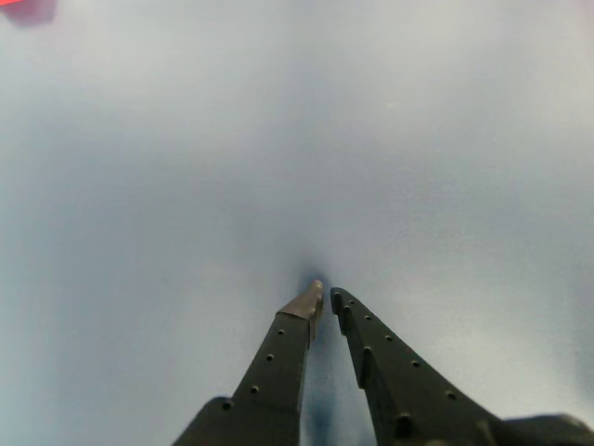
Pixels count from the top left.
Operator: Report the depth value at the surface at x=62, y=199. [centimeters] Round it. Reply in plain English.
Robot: The surface at x=62, y=199 appears at a camera distance of 12 cm.
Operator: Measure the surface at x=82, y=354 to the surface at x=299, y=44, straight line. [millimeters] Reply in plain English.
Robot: Measured in 3D, the distance from the surface at x=82, y=354 to the surface at x=299, y=44 is 202 mm.
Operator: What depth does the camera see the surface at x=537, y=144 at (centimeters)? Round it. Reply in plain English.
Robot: From the lens, the surface at x=537, y=144 is about 12 cm away.
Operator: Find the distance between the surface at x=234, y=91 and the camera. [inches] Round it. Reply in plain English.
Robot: The depth of the surface at x=234, y=91 is 5 in.
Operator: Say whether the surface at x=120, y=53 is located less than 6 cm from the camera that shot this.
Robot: No.
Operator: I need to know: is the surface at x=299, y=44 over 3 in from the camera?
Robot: Yes.
